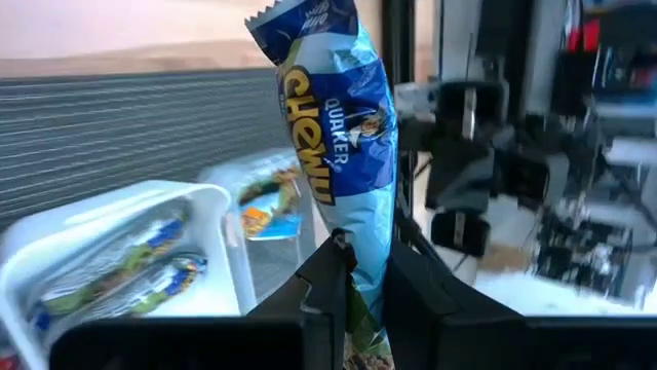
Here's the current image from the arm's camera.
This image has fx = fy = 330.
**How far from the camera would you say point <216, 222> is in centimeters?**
roughly 28.2 centimetres

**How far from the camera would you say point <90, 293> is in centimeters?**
roughly 23.6 centimetres

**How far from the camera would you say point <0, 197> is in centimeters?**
roughly 21.5 centimetres

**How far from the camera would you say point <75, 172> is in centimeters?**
roughly 24.3 centimetres

